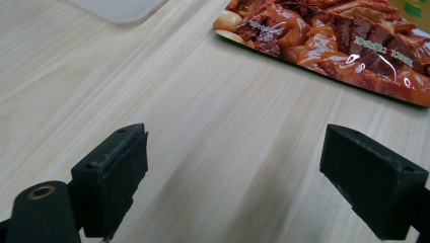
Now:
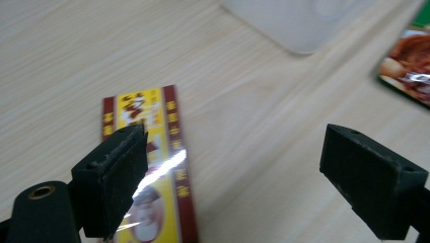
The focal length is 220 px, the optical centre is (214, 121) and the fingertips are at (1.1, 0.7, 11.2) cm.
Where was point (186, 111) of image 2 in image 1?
out of view
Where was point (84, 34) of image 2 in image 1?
out of view
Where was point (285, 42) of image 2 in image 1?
[109, 13]
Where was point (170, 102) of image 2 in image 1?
out of view
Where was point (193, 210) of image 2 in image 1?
out of view
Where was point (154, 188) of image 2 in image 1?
out of view
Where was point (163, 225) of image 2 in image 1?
out of view
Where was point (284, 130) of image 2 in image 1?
[99, 120]
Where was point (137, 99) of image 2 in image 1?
out of view
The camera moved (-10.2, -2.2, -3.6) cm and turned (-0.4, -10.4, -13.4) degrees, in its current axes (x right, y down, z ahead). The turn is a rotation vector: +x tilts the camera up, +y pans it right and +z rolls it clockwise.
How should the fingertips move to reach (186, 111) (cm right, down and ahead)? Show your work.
In image 1: out of view, so can't triangulate
Depth by eye ≈ 19.4 cm
Right of the camera = (x - centre x) · depth / focal length = (186 - 214) · 19.4 / 220 = -2.5 cm
Down from the camera = (y - centre y) · depth / focal length = (111 - 121) · 19.4 / 220 = -0.9 cm
From the fingertips = (right, down, depth) - fingertips = (-2.5, -0.9, 19.4) - (1.1, 0.7, 11.2) = (-3.6, -1.6, 8.2) cm
Is that point where the fingertips would close? no
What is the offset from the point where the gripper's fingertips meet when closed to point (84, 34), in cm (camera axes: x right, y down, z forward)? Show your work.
In image 1: out of view, so can't triangulate
Depth by eye ≈ 24.8 cm
Right of the camera = (x - centre x) · depth / focal length = (84 - 214) · 24.8 / 220 = -14.7 cm
Down from the camera = (y - centre y) · depth / focal length = (34 - 121) · 24.8 / 220 = -9.8 cm
From the fingertips = (right, down, depth) - fingertips = (-14.7, -9.8, 24.8) - (1.1, 0.7, 11.2) = (-15.8, -10.5, 13.6) cm
Is that point where the fingertips would close? no
